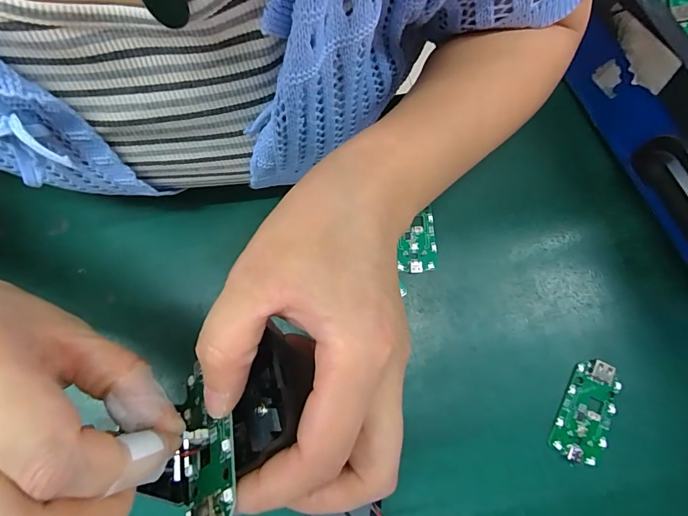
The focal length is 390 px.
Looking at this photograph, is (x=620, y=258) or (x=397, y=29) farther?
(x=620, y=258)

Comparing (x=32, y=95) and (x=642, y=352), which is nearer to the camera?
(x=32, y=95)

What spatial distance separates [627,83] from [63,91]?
0.327 m

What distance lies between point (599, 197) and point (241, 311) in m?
0.280

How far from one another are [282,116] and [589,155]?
0.248 m

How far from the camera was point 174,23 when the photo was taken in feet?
0.506

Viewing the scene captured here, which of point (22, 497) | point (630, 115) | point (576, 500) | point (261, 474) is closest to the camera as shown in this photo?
point (22, 497)

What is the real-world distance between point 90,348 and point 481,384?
224 millimetres

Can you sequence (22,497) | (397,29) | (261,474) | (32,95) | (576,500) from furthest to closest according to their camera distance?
(576,500)
(397,29)
(32,95)
(261,474)
(22,497)

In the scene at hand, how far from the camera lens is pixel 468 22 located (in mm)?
212

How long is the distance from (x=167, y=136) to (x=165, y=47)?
0.151 feet

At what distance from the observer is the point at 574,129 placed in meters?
0.312

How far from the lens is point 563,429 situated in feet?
0.827

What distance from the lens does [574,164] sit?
30.4 centimetres

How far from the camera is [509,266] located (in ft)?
0.911

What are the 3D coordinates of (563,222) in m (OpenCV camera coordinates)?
(0.158, -0.025, 0.285)

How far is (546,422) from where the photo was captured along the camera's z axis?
0.254 metres

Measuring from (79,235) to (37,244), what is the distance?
0.097 ft

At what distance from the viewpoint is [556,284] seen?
10.84 inches

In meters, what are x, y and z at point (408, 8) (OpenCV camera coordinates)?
(0.031, -0.119, 0.189)

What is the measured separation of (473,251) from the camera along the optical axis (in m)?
0.282

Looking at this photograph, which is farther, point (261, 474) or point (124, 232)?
point (124, 232)

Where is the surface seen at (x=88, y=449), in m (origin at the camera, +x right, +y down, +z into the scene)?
(-0.070, 0.053, 0.108)
